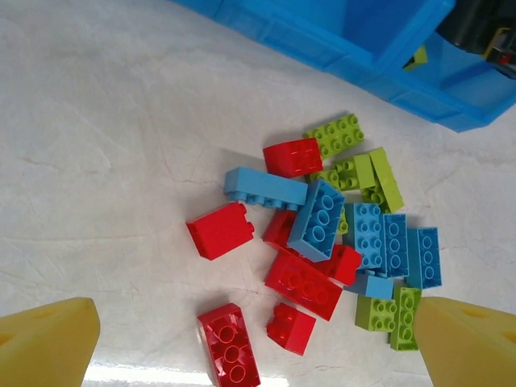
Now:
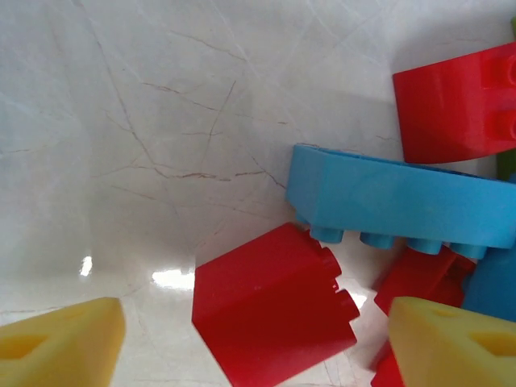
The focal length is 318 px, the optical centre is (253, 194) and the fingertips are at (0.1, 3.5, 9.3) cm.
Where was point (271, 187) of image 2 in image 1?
[217, 188]
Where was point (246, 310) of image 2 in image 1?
[212, 218]
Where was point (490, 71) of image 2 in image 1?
[294, 148]
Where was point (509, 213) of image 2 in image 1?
[302, 191]
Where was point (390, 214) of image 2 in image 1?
[262, 188]
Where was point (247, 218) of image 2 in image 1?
[208, 200]
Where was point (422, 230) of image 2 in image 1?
[273, 194]
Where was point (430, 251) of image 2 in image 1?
[277, 205]
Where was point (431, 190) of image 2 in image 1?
[277, 182]
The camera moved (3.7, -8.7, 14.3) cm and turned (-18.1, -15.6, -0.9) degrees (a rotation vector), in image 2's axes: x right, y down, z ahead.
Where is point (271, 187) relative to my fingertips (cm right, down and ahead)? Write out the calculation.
In image 1: (217, 188)
Lens distortion: small
Without the rotation = (217, 188) rotated by (18.1, 15.6, 0.9) degrees = (306, 82)
Disparity in y = 82 - 187 = -105 px
Pixels from centre = 82 - 194 = -112 px
Depth = (focal length * move down - pixels from centre * move ahead) / disparity = (318 * (-8.7) - (-112) * 14.3) / (-105) = (-2766.6 - (-1601.6)) / (-105) = -1165 / (-105) = 11.1 cm
Right of the camera = (x - centre x) * depth / focal length = (271 - 253) * 11.1 / 318 = 0.6 cm
Down from the camera = (y - centre y) * depth / focal length = (187 - 194) * 11.1 / 318 = -0.2 cm
From the fingertips = (right, down, depth) - fingertips = (0.6, -0.2, 11.1) - (0.1, 3.5, 9.3) = (0.5, -3.7, 1.8) cm
Between the fingers? no
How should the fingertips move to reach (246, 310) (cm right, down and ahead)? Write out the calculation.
In image 1: (212, 218)
Lens distortion: small
Without the rotation = (212, 218) rotated by (18.1, 15.6, 0.9) degrees = (300, 115)
Disparity in y = 115 - 310 = -195 px
Pixels from centre = 115 - 194 = -79 px
Depth = (focal length * move down - pixels from centre * move ahead) / disparity = (318 * (-8.7) - (-79) * 14.3) / (-195) = (-2766.6 - (-1129.7)) / (-195) = -1636.9 / (-195) = 8.4 cm
Right of the camera = (x - centre x) * depth / focal length = (246 - 253) * 8.4 / 318 = -0.2 cm
Down from the camera = (y - centre y) * depth / focal length = (310 - 194) * 8.4 / 318 = 3.1 cm
From the fingertips = (right, down, depth) - fingertips = (-0.2, 3.1, 8.4) - (0.1, 3.5, 9.3) = (-0.3, -0.4, -0.9) cm
Between the fingers? yes
